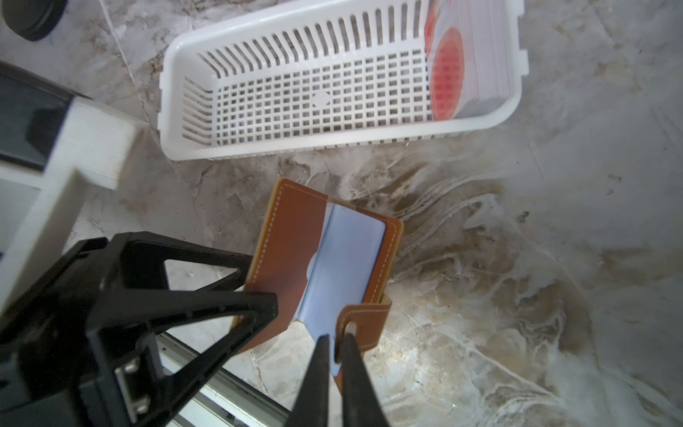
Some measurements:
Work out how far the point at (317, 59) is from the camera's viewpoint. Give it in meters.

0.216 meters

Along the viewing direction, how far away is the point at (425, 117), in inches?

7.4 inches

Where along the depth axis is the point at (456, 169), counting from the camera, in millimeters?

183 millimeters

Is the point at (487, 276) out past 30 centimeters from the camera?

No

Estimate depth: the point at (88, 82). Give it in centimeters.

30.1 centimeters

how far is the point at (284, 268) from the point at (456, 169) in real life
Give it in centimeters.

14.3 centimeters

